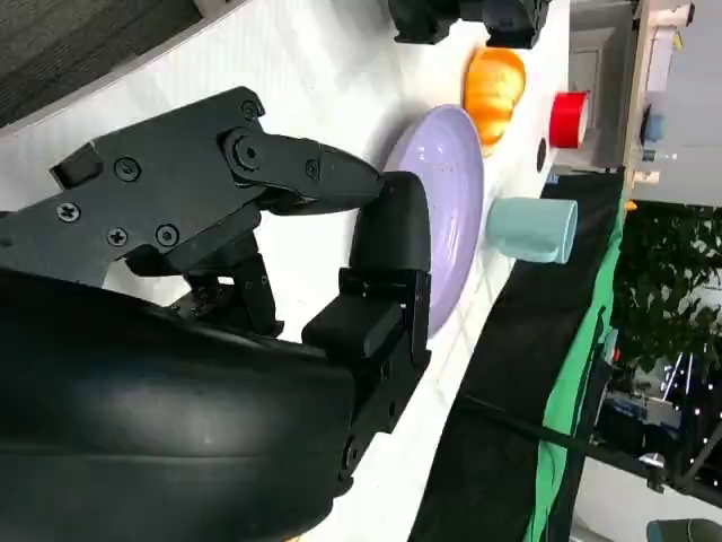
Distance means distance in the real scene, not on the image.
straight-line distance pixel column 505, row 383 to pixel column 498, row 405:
5.1 centimetres
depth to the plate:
42.2 centimetres
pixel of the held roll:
not visible
